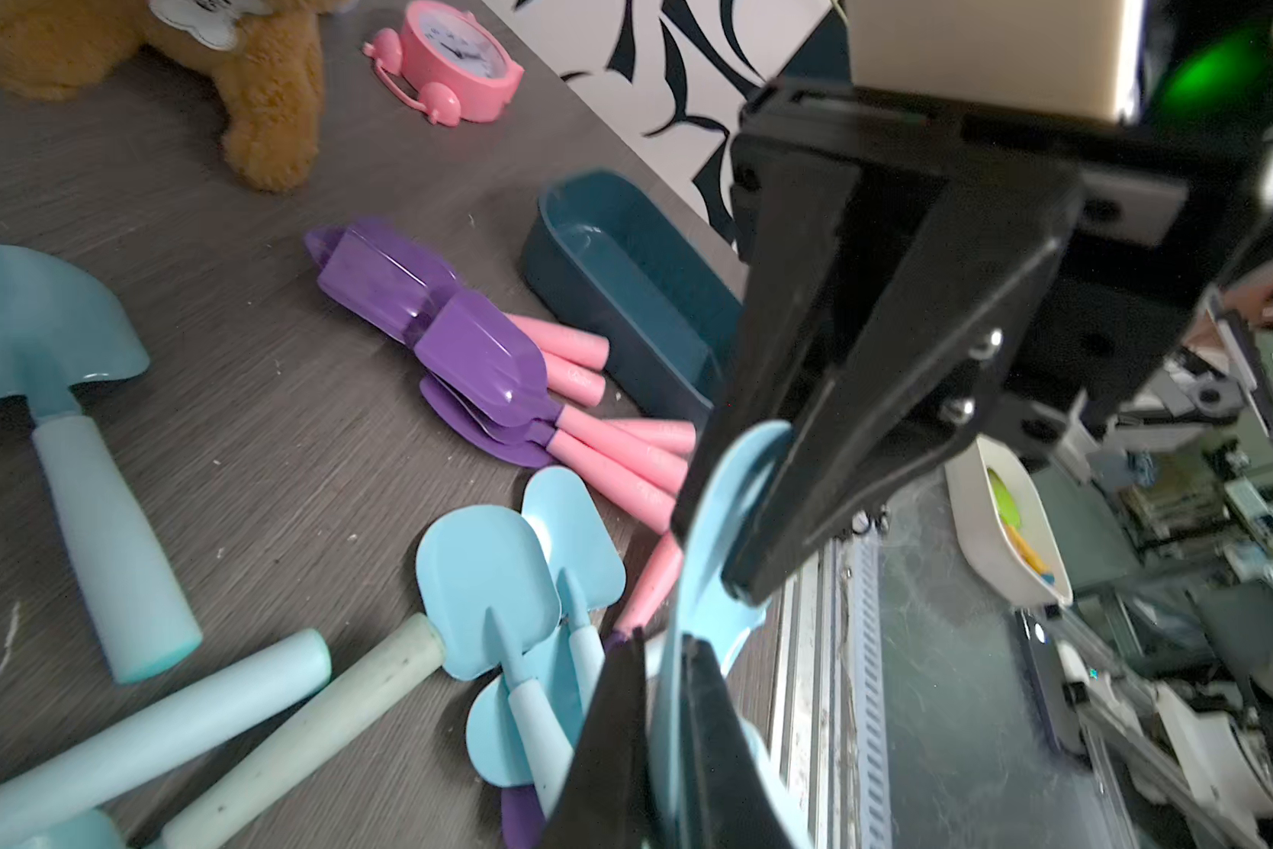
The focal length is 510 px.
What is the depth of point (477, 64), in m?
0.49
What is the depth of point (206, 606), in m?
0.22
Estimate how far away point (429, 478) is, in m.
0.31
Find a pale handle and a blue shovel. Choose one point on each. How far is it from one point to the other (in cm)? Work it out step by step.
Pale handle: pixel (147, 631), depth ~ 19.3 cm
Blue shovel: pixel (56, 329), depth ~ 22.1 cm
Offset in the image plane ~ 12.9 cm
Depth offset = 22.1 - 19.3 = 2.8 cm
Distance = sqrt(offset in the image plane**2 + depth offset**2) = sqrt(12.9**2 + 2.8**2) = 13.2 cm
